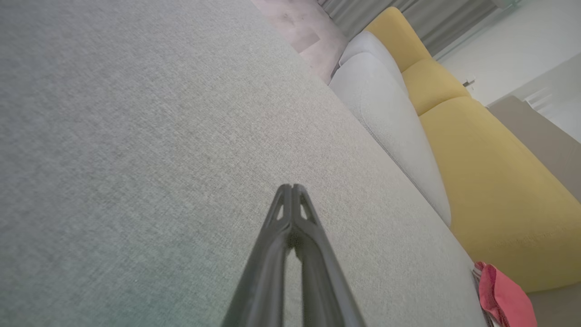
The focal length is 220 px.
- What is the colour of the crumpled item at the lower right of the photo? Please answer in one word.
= Red
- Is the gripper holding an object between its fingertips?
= No, it is not.
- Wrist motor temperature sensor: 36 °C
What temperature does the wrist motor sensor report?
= 36 °C
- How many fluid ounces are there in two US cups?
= 16 fluid ounces
- Which object, pixel (522, 148) or pixel (344, 13), has more distance to the camera?
= pixel (344, 13)
- The yellow sofa near (490, 181) is how far from the camera in mm? Leave out the unit.
= 808
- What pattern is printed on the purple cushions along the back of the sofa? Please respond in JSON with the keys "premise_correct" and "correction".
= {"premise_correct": false, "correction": "The cushions along the back of the sofa are yellow and plain, not purple and patterned."}
